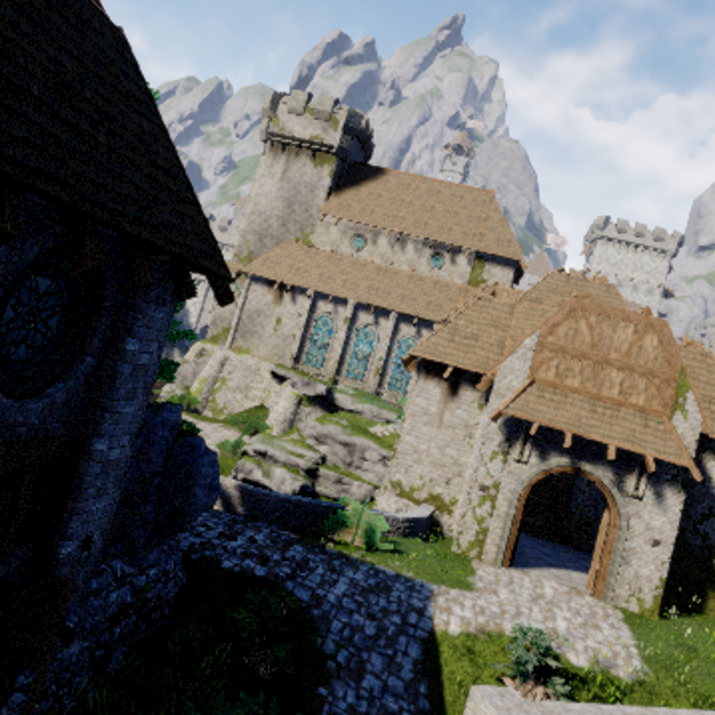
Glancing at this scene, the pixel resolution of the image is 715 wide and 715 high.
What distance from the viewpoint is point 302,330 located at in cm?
4411

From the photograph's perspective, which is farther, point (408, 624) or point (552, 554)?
point (552, 554)

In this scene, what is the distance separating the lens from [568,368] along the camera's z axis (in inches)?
840

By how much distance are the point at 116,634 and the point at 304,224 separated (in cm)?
3990

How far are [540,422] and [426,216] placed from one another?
29395 millimetres

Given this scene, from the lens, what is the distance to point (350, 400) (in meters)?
39.0

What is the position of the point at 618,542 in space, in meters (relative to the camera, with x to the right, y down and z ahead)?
(8.08, 5.64, 20.63)

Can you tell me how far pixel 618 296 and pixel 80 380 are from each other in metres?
27.8

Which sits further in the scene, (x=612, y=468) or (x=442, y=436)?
(x=442, y=436)

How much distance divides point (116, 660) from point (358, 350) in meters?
33.1

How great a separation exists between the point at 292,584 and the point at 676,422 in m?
13.1

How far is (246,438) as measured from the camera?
37610mm

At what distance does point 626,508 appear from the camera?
811 inches

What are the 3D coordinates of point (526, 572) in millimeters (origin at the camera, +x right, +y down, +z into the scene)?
(5481, 6891, 21687)

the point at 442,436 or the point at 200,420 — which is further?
the point at 200,420

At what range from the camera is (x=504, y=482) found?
21473mm

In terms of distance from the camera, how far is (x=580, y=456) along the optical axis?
21110 millimetres

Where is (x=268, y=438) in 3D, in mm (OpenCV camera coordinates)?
(-4088, 3591, 29674)

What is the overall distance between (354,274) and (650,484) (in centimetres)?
2766

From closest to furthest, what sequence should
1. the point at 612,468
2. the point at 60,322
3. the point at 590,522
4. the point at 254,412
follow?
the point at 60,322 < the point at 612,468 < the point at 590,522 < the point at 254,412

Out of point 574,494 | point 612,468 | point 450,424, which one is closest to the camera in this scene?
point 612,468

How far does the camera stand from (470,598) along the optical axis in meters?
17.4

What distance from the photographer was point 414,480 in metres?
24.9
